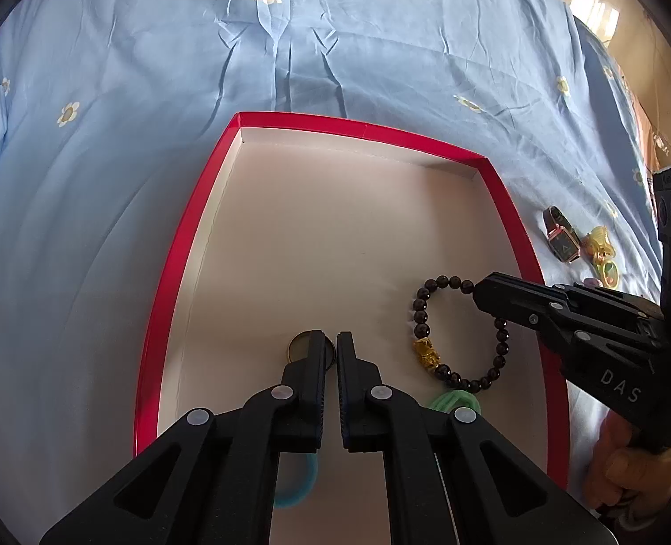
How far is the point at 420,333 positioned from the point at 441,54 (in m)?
0.432

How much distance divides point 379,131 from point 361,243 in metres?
0.097

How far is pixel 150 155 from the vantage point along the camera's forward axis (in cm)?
18.4

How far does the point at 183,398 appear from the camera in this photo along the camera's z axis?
10.1cm

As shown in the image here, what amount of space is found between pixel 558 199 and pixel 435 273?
22.9 cm

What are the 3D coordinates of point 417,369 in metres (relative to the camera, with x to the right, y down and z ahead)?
(0.042, 0.050, 0.129)

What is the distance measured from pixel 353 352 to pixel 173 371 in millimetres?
81

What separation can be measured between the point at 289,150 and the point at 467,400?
0.201 metres

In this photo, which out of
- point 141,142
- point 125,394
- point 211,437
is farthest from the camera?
point 141,142

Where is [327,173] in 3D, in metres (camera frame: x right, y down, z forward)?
(-0.005, -0.070, 0.184)

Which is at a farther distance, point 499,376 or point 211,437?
point 499,376

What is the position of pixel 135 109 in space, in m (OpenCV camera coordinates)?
(-0.241, -0.197, 0.219)

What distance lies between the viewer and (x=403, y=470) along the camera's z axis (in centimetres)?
4.9

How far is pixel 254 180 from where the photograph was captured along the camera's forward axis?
0.556 feet

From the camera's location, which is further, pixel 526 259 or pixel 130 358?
pixel 526 259

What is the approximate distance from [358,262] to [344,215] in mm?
34

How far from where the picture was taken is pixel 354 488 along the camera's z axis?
0.094 meters

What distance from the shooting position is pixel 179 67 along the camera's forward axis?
0.233 m

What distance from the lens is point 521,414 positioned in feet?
0.392

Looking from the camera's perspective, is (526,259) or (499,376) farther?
(526,259)

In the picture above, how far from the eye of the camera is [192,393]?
0.104 meters

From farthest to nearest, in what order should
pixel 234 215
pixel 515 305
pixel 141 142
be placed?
pixel 141 142 → pixel 234 215 → pixel 515 305

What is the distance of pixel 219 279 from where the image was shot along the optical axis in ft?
0.437
